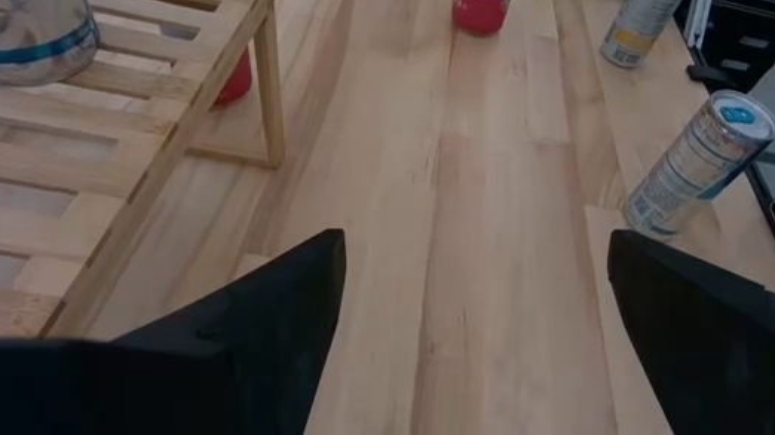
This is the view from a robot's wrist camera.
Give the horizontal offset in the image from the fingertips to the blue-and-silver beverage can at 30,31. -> 17.4 cm to the left, more or less.
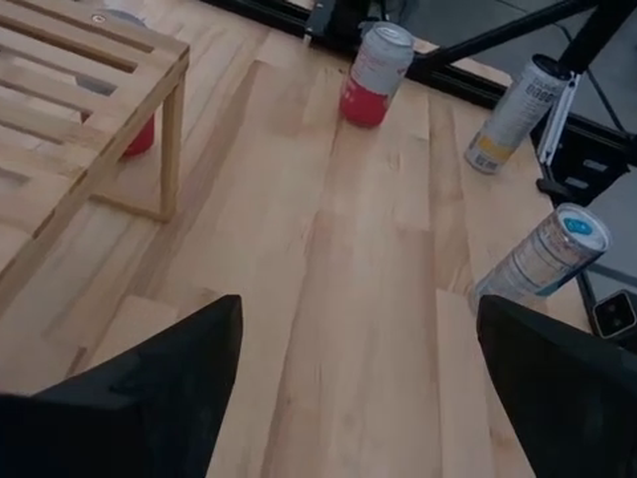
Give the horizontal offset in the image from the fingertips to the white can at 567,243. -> 18.6 cm to the right, more or less.
